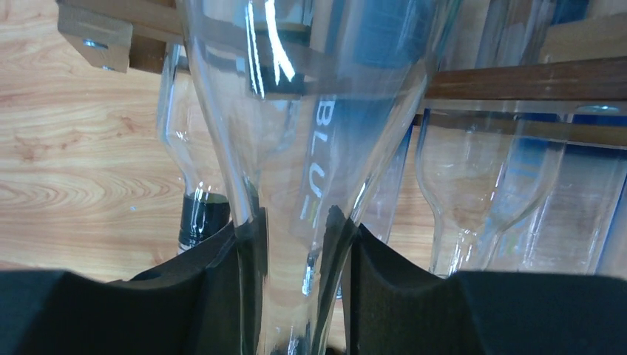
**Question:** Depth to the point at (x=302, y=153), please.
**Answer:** I'd estimate 10.0cm.

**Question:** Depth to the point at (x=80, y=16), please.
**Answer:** I'd estimate 10.4cm.

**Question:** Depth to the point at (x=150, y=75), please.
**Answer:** I'd estimate 37.6cm.

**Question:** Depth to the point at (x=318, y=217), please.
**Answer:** I'd estimate 10.3cm.

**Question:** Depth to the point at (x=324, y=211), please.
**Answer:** I'd estimate 10.3cm.

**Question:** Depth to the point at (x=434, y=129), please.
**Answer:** I'd estimate 16.4cm.

